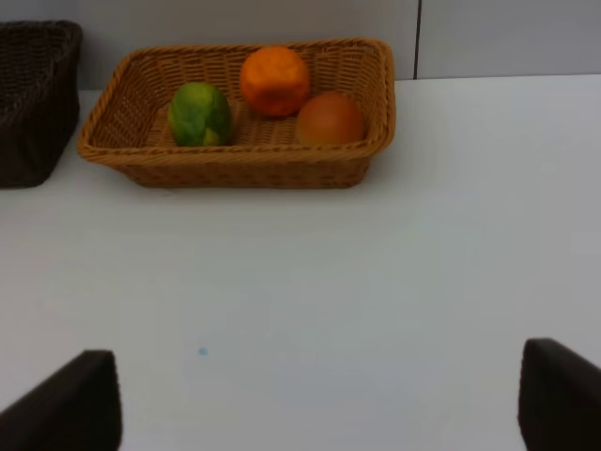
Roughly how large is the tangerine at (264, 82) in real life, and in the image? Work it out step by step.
Real size: about 7.3 cm
Opposite edges: (239, 82), (311, 82)
Size in the image = 311 - 239 = 72 px
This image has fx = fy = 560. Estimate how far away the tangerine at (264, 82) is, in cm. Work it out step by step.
Depth = focal length * real size / size in the image = 560 * 7.3 / 72 = 56.8 cm
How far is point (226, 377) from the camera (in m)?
0.417
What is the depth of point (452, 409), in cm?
38.9
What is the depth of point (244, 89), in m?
0.586
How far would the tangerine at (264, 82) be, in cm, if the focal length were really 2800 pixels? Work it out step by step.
Depth = focal length * real size / size in the image = 2800 * 7.3 / 72 = 283.9 cm
